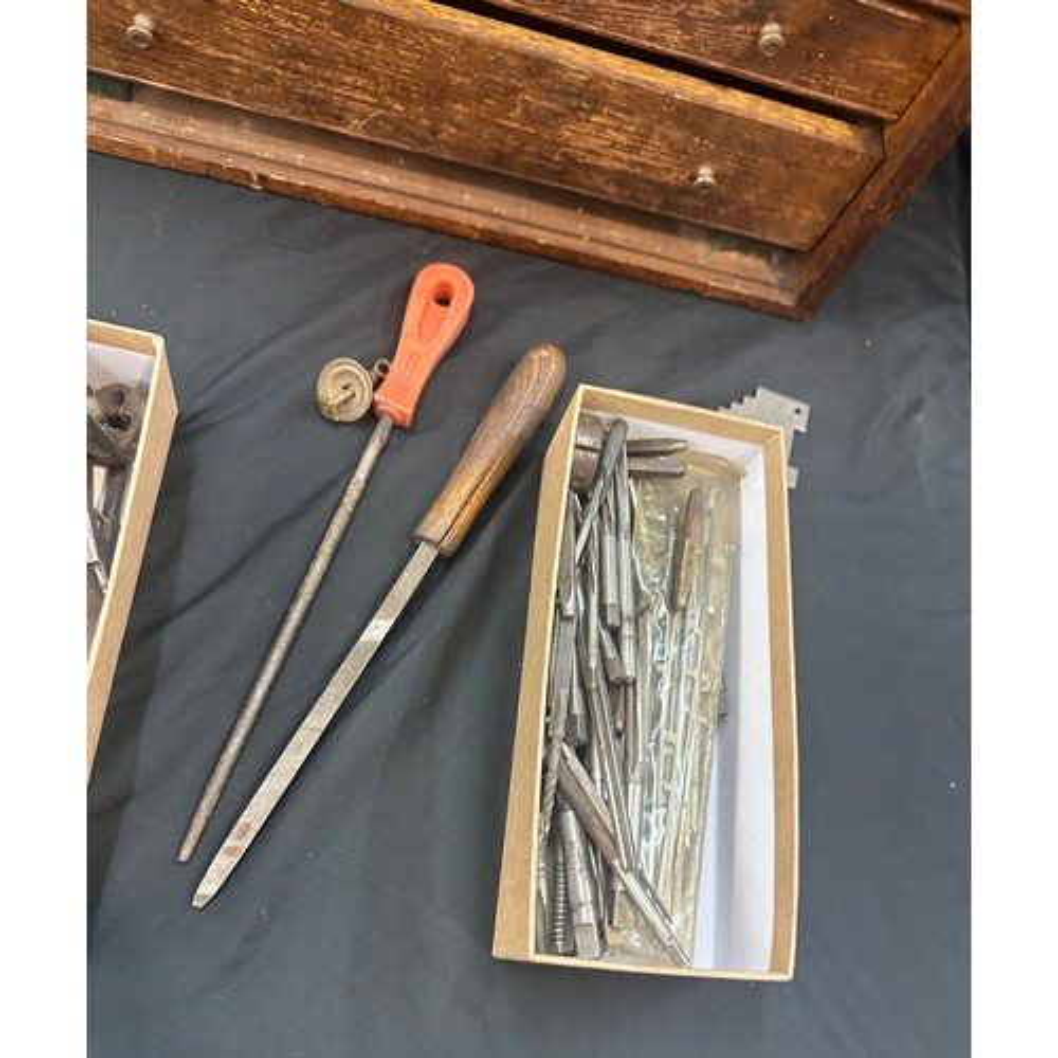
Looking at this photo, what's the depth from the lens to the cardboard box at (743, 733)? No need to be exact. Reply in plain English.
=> It's roughly 85 cm from the lens.
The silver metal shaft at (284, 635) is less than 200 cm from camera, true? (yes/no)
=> Yes.
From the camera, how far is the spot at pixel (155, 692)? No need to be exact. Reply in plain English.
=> It's about 81 cm away.
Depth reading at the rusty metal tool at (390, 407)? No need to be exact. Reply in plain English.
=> Estimated at 87 cm.
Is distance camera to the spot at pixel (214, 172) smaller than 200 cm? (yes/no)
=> Yes.
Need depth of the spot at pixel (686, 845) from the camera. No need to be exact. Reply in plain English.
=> 83 cm.
